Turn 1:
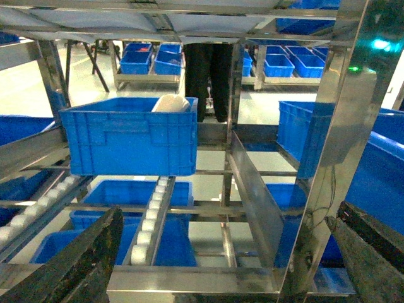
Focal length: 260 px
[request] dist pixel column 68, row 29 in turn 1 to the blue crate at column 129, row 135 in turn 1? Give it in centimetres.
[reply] 30.0 cm.
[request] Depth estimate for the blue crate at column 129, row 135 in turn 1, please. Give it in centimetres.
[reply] 60.2 cm.
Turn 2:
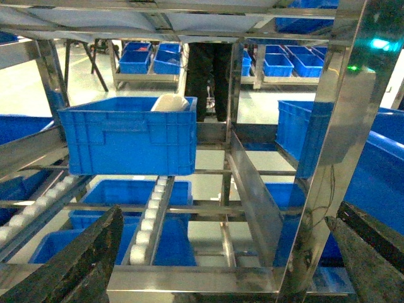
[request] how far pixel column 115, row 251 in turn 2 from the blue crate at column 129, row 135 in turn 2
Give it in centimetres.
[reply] 53.9 cm.
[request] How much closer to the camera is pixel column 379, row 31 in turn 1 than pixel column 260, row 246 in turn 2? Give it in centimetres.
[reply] 29.9 cm.
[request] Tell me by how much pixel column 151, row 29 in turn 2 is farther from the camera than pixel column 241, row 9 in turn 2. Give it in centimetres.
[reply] 21.0 cm.
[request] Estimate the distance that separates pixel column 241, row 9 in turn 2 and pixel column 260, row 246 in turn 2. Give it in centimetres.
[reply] 41.9 cm.
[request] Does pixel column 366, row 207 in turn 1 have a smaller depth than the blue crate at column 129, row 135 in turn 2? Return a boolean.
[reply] True
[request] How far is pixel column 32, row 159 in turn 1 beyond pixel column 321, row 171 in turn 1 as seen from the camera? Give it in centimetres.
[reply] 58.4 cm.
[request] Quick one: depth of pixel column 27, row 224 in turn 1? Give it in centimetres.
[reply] 46.3 cm.
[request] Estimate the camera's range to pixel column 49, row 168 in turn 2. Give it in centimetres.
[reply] 81.1 cm.
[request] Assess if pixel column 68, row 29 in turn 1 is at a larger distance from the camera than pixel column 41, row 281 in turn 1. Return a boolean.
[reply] True
